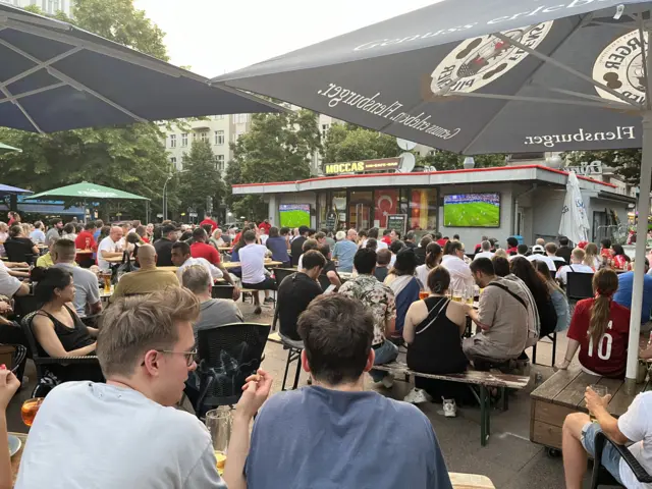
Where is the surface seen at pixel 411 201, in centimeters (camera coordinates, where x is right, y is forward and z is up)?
(364, 2089, 186)

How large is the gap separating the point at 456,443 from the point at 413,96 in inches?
111

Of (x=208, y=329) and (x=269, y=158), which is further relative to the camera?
(x=269, y=158)

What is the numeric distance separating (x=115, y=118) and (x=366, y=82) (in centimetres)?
264

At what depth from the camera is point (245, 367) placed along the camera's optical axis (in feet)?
12.3

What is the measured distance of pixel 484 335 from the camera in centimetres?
495

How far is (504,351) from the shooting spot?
482 centimetres

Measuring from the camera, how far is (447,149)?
488cm

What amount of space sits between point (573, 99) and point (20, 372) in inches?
235

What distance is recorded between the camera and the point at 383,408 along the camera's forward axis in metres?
1.46

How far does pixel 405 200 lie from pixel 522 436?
56.9ft

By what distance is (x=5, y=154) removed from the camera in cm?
2575

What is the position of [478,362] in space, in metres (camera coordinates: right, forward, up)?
(1.59, 5.10, -1.23)

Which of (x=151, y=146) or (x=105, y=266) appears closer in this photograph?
(x=105, y=266)

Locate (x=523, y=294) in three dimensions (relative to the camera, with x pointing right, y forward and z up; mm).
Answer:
(1982, 4902, -507)

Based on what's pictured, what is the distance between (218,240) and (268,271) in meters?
4.68

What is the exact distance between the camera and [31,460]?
123 centimetres

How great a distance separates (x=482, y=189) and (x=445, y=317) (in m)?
15.3

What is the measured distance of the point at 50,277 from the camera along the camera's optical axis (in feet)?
11.9

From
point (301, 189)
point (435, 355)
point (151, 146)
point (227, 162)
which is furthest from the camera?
point (227, 162)

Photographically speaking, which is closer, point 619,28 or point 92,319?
point 619,28

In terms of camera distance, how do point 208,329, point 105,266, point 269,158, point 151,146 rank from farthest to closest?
point 269,158 > point 151,146 > point 105,266 > point 208,329

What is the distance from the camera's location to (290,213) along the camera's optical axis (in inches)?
986
